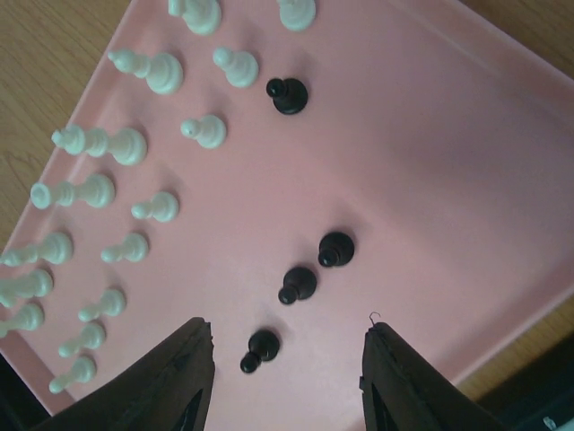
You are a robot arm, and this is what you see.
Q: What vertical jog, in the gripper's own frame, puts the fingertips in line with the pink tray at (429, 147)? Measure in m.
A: Up: 0.035m
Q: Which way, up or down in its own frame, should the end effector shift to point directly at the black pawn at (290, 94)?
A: Up
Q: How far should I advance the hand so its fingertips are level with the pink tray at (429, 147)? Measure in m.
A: Around 0.069m
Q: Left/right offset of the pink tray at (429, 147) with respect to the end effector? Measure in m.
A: Right: 0.055m
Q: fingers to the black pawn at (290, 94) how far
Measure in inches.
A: Around 3.9in
